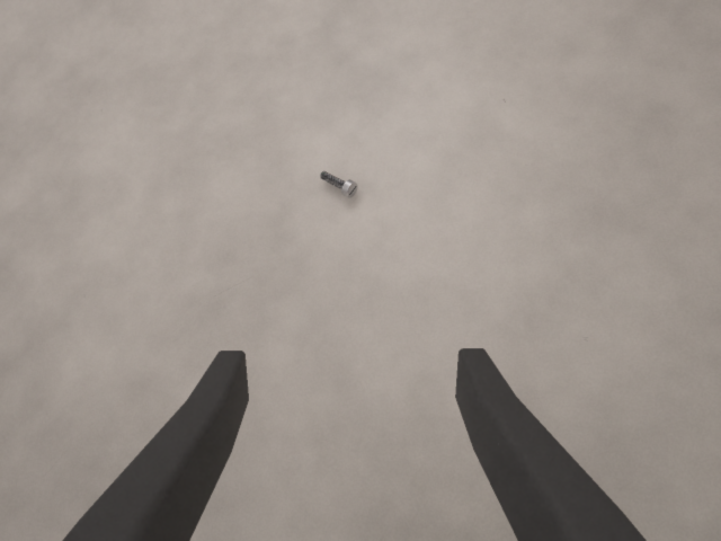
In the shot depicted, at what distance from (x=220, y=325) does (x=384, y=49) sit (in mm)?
196

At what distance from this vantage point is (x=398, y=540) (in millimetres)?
214

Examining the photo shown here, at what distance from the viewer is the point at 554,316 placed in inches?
9.29

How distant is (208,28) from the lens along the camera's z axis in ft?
1.200

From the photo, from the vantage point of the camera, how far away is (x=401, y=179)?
0.282 m

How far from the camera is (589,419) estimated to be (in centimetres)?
21.6

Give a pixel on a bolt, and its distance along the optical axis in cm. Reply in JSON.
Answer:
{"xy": [345, 186], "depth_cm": 27.7}

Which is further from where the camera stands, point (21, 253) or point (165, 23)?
point (165, 23)

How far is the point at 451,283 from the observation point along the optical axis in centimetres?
25.3

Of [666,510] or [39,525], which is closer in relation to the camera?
[666,510]

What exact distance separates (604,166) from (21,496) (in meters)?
0.336

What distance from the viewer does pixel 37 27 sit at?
411 millimetres

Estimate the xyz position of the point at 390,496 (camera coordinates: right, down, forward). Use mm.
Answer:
(13, 97, 221)

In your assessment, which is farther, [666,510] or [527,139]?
[527,139]

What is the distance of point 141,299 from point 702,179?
0.968 ft

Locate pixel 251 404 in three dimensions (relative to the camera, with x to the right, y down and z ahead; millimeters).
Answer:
(-53, 65, 251)

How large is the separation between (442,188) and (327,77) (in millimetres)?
112

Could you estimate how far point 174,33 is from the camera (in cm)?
37.2
